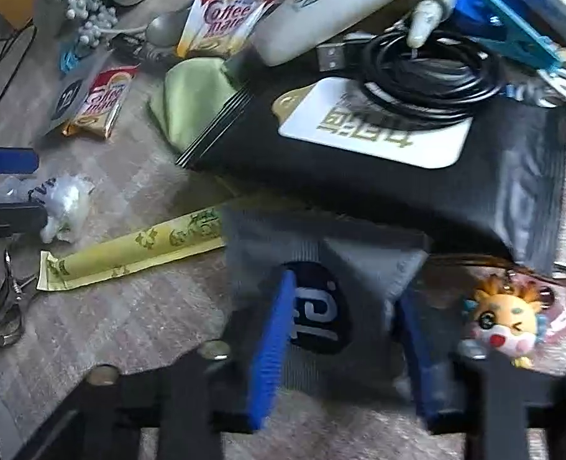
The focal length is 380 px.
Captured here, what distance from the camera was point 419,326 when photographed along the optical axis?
3.52 inches

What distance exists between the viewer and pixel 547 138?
0.110 meters

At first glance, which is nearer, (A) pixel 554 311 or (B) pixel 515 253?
(B) pixel 515 253

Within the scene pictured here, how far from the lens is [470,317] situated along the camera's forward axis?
4.65 inches

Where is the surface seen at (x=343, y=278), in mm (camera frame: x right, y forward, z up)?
(18, 112, -14)

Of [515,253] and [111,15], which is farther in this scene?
[111,15]

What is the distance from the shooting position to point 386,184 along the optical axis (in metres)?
0.117

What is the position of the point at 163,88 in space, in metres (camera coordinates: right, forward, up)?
(-0.077, 0.218, 0.084)

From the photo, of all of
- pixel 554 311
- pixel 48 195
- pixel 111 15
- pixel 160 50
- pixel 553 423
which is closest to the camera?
pixel 553 423

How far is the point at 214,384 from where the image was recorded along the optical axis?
77 mm

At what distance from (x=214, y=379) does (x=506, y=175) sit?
0.332ft

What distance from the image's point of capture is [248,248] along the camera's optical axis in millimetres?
130

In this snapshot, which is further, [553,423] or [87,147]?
[87,147]

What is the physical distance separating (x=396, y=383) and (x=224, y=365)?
7.6cm

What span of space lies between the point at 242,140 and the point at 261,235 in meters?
0.046

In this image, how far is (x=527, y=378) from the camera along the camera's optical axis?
6.8 cm

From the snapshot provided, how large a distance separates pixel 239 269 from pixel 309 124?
0.061m

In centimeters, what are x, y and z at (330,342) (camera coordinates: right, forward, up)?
(1.5, 12.5, -3.8)

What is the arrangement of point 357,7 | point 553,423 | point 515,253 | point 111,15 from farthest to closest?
1. point 111,15
2. point 357,7
3. point 515,253
4. point 553,423

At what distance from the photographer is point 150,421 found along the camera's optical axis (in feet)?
0.240

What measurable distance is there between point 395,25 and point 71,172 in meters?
0.223

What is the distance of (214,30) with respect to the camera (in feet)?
0.696

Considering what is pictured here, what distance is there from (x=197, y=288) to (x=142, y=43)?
0.586 feet
